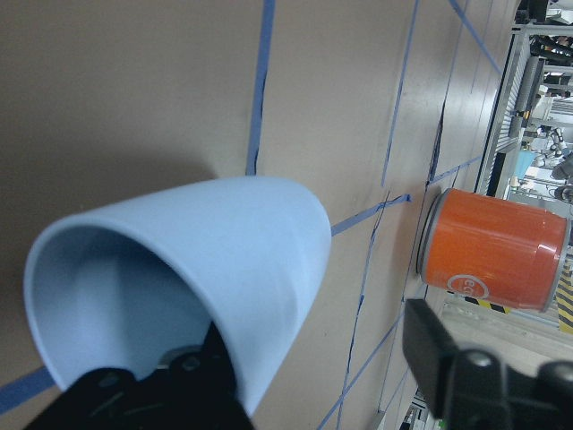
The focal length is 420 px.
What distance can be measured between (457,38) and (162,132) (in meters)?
0.55

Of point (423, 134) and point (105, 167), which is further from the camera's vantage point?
point (423, 134)

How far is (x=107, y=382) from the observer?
99 mm

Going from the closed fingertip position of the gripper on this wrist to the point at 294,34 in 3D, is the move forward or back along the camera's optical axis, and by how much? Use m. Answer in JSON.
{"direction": "forward", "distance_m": 0.074}

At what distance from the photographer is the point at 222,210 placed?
0.13 meters

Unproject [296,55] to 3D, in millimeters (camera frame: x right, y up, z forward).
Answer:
(2, 91, 240)

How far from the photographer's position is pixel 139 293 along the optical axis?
0.521ft

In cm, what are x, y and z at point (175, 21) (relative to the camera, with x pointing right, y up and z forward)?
(-4.5, 7.4, 16.1)

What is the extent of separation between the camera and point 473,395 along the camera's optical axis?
0.287ft

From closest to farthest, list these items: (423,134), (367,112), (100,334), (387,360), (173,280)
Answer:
(100,334), (173,280), (367,112), (423,134), (387,360)

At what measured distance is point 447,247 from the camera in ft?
2.27

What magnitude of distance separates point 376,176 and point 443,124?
0.947 ft

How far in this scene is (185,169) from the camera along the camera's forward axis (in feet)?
0.61

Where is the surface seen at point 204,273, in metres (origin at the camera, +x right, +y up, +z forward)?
(-0.022, -0.015, 0.104)

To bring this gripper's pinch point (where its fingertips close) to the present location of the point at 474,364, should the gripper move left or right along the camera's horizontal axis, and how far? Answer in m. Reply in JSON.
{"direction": "right", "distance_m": 0.033}

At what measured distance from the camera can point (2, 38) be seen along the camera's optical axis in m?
0.11

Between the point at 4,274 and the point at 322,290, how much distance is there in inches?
10.64

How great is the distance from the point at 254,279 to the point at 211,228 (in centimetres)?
1.8

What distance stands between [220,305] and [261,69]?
148 mm

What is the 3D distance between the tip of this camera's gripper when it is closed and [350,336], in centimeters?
34.1

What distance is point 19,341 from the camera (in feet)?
0.45

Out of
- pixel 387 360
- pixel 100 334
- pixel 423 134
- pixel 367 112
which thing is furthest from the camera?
pixel 387 360

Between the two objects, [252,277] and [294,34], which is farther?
[294,34]

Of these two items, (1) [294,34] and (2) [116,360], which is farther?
(1) [294,34]

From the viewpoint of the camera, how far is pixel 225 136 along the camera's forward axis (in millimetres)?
203

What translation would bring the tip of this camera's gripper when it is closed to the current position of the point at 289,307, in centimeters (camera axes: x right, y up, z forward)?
(-1.3, 0.9, -2.8)

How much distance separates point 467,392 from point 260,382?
0.06 metres
